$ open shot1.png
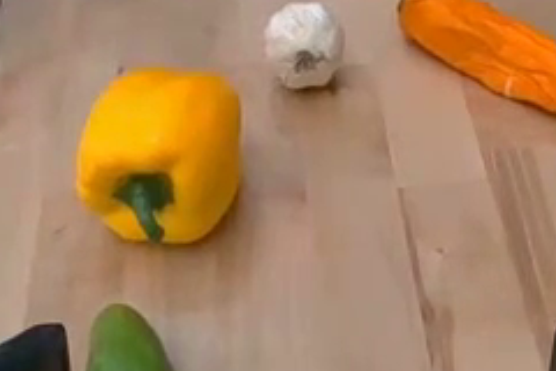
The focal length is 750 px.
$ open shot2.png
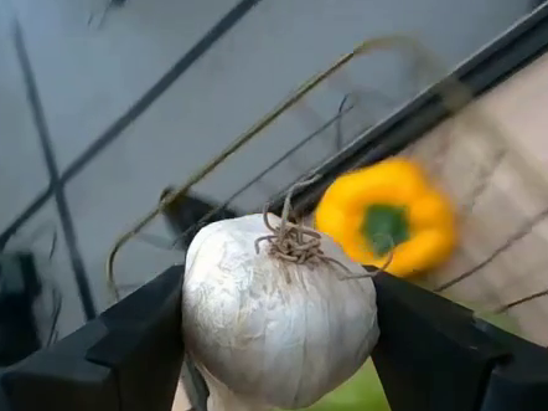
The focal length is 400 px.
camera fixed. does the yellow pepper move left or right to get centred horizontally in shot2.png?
left
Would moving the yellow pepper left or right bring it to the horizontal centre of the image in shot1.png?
right
